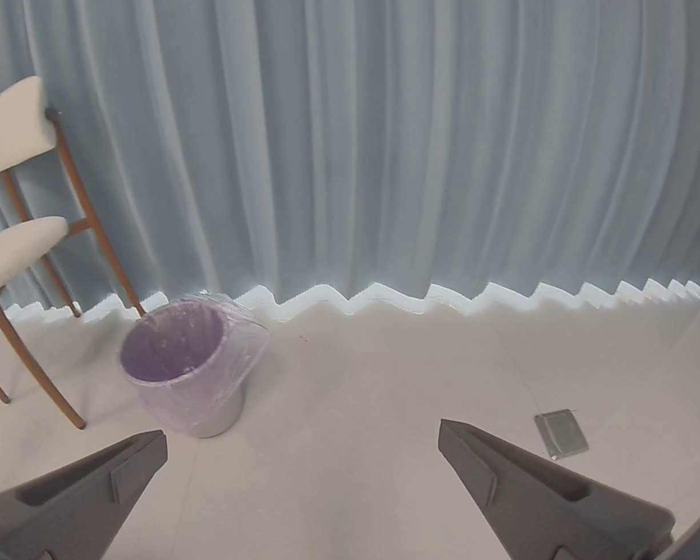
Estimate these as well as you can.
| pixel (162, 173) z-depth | 69.5 centimeters |
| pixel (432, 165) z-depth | 72.0 centimeters |
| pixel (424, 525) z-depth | 44.0 centimeters |
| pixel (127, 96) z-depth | 52.9 centimeters |
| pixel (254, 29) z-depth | 47.8 centimeters |
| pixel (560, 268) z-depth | 93.3 centimeters |
